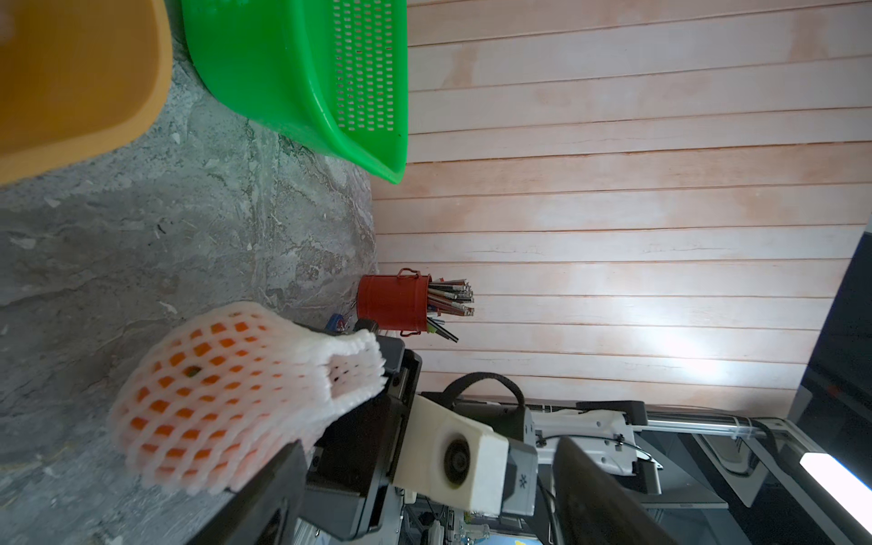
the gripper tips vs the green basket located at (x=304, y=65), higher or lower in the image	lower
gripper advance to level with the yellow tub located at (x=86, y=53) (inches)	3
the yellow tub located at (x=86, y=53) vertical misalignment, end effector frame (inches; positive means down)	-4
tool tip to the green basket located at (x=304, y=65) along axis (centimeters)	12
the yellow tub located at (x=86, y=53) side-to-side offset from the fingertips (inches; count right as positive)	-5
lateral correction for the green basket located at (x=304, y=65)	left
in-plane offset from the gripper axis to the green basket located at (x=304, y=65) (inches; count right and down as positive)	(-3, -4)
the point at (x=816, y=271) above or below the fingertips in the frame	above
